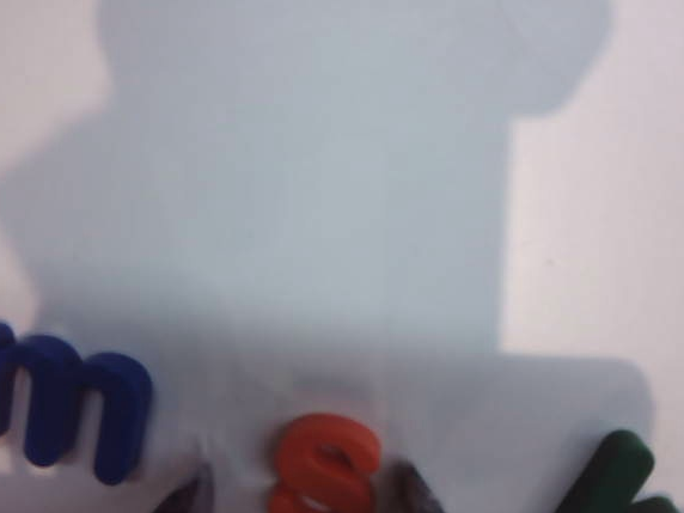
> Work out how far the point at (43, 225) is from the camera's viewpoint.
100 millimetres
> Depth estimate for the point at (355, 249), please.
96 millimetres
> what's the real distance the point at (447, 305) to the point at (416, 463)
31 millimetres
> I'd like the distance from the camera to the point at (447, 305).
97 millimetres
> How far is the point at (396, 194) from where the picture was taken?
94 millimetres
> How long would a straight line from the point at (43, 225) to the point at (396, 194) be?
64 millimetres
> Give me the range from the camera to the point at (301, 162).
95 millimetres
